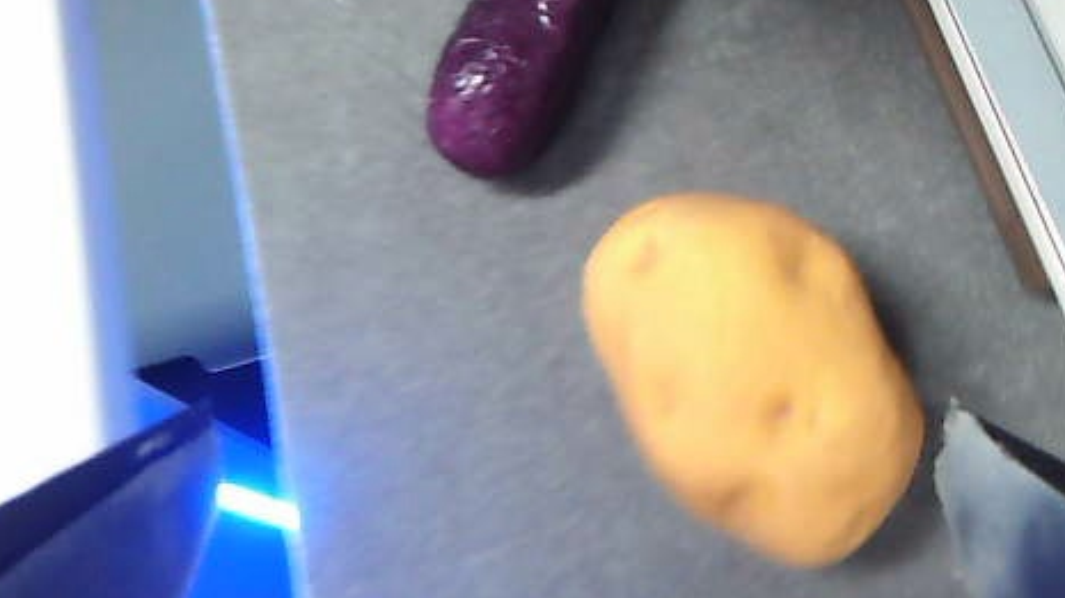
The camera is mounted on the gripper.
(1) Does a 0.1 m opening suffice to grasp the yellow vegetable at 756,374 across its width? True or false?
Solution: True
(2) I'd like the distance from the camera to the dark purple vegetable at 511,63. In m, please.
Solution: 0.270
